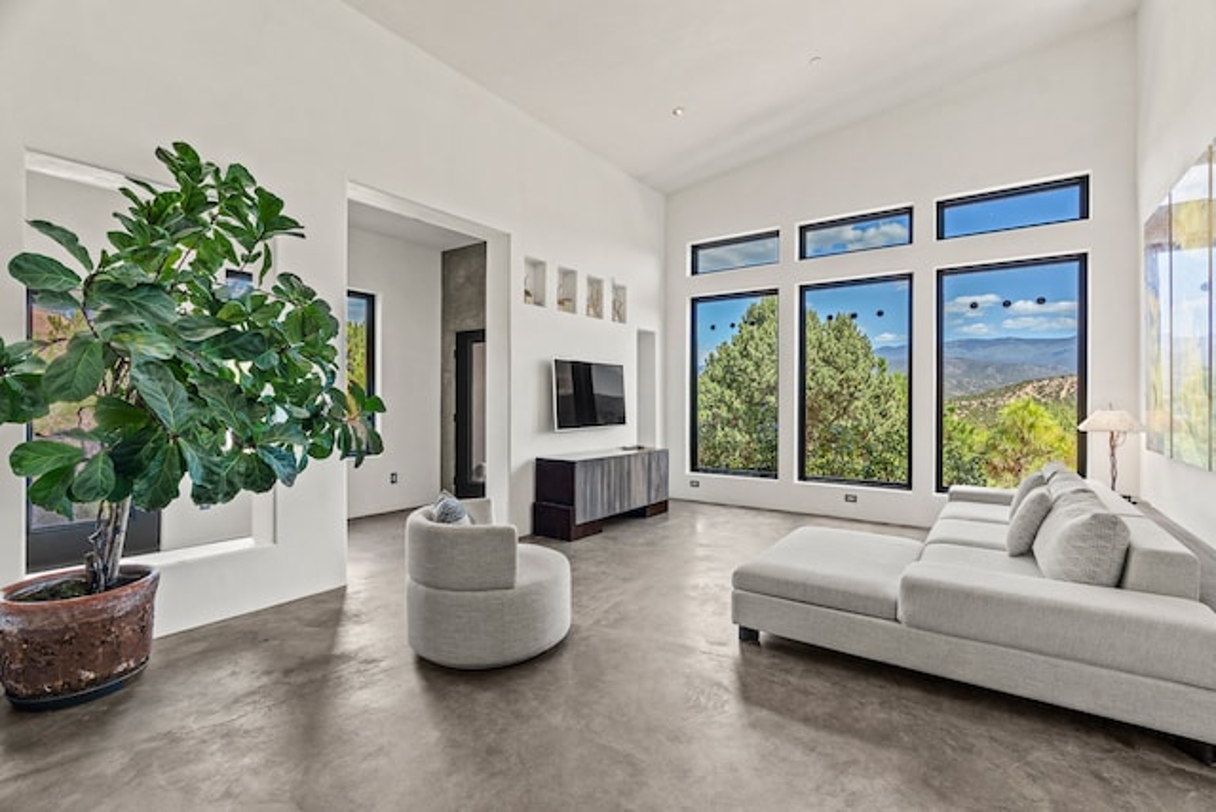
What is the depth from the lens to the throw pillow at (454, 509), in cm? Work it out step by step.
Opposite edges: (430, 517), (471, 517)
Physical size across the view ≈ 20.7 cm
Size in the image = 471 − 430 = 41 px
Focal length ≈ 590 px
Depth = focal length × physical size / size in the image = 590 × 20.7 / 41 = 297.9 cm
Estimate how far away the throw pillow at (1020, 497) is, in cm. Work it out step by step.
Opposite edges: (1045, 477), (1008, 517)
Physical size across the view ≈ 36.8 cm
Size in the image = √((1045 − 1008)² + (517 − 477)²) = 54 px
Depth = focal length × physical size / size in the image = 590 × 36.8 / 54 = 402.1 cm
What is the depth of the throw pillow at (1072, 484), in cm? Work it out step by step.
Opposite edges: (1047, 483), (1099, 499)
Physical size across the view ≈ 31.1 cm
Size in the image = √((1099 − 1047)² + (499 − 483)²) = 54 px
Depth = focal length × physical size / size in the image = 590 × 31.1 / 54 = 339.8 cm
